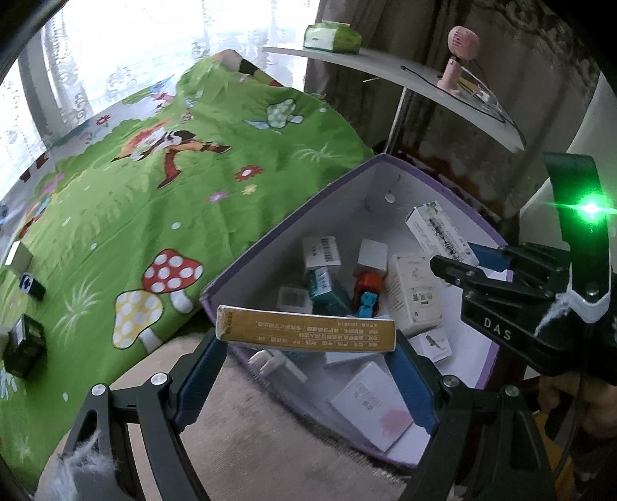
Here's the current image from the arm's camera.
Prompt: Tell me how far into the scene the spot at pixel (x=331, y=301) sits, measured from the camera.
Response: 9.7 inches

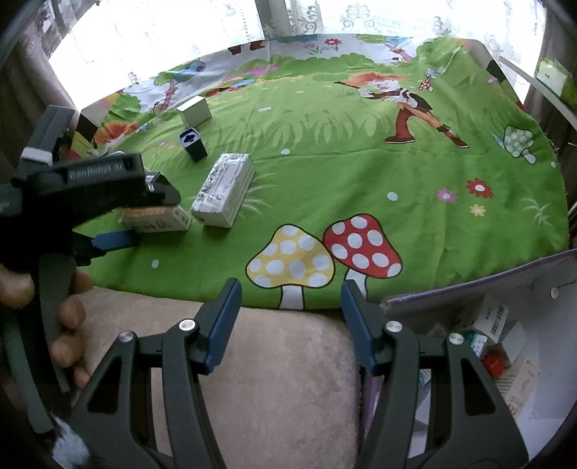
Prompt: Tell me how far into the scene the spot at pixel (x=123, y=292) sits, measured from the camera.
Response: 6.7 inches

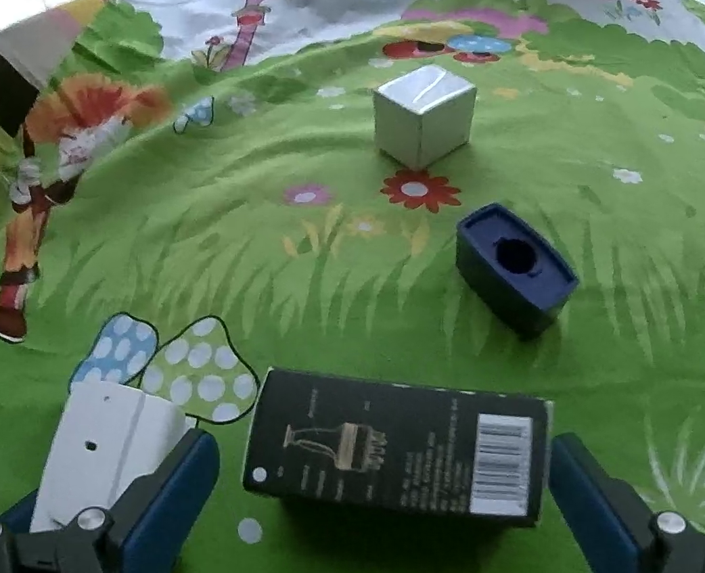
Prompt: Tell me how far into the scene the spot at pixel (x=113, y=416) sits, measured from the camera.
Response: 5.3 inches

